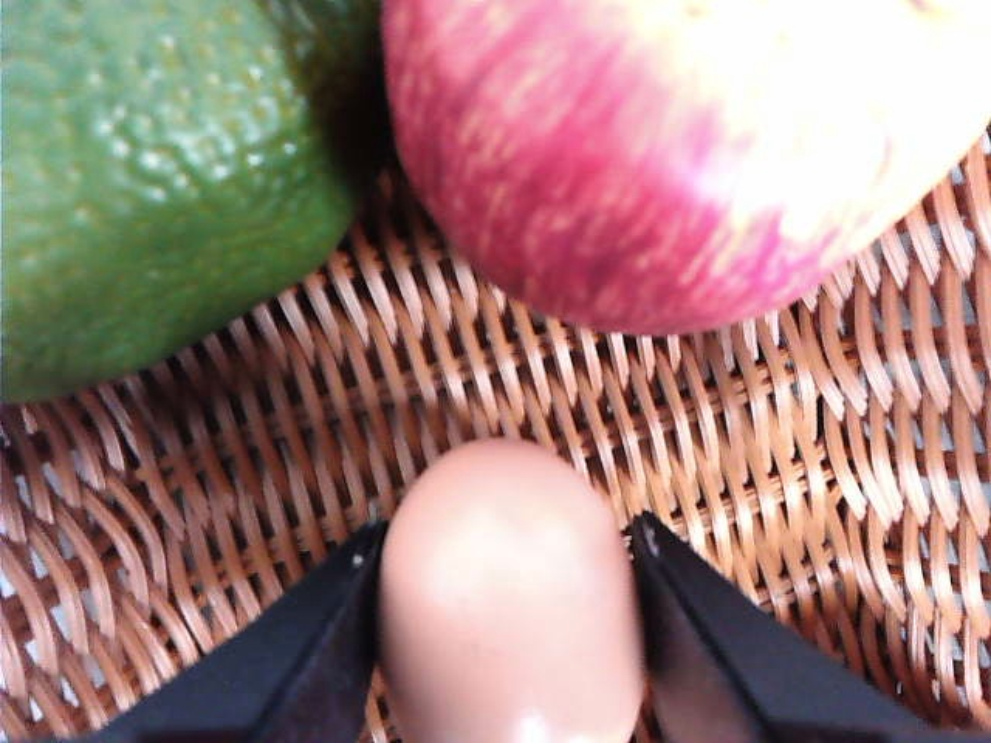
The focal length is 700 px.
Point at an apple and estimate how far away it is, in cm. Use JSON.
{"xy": [697, 155], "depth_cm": 6.2}
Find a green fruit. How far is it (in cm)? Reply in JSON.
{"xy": [157, 186], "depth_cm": 7.9}
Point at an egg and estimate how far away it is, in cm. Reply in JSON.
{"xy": [511, 588], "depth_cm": 9.9}
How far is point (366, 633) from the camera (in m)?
0.109
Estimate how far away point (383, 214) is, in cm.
12.6
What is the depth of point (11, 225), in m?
0.076
